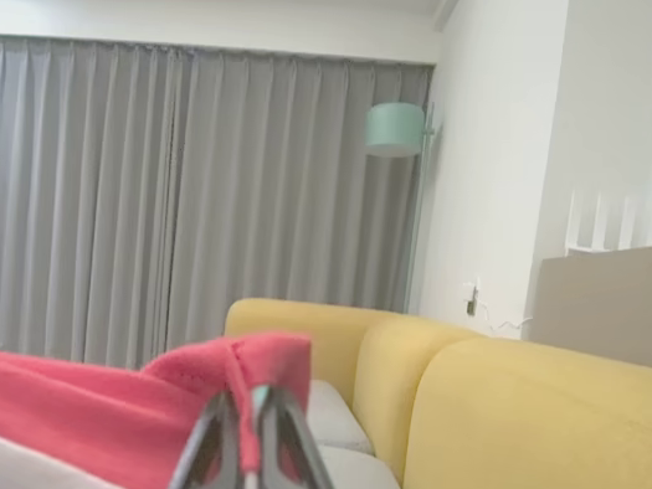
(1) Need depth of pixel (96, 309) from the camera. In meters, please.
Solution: 3.603
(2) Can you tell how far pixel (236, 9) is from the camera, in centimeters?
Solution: 373.4
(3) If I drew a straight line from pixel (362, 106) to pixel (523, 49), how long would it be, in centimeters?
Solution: 168.3
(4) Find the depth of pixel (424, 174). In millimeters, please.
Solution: 3676
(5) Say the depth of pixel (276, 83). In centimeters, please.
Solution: 378.2
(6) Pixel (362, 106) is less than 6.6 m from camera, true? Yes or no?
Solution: yes
